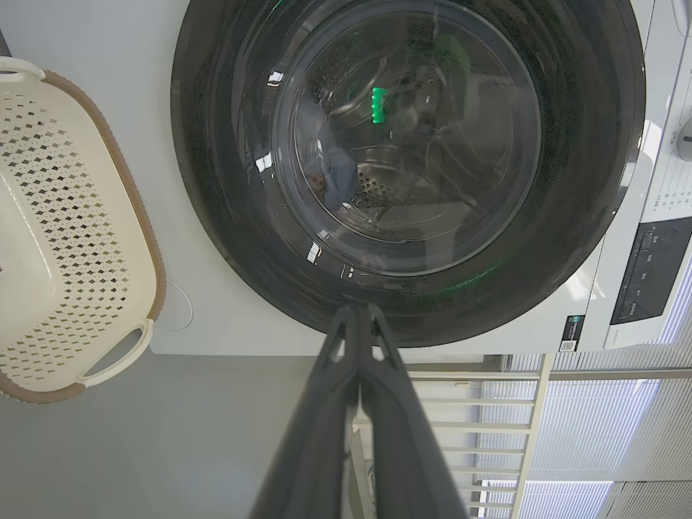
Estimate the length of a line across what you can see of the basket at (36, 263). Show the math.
Actual span ≈ 28.7 cm
Edge pixels: (36, 67), (36, 401)
Apparent span = 401 - 67 = 334 px
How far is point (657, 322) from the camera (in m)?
0.463
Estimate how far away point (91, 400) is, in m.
0.476
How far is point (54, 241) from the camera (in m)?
0.419
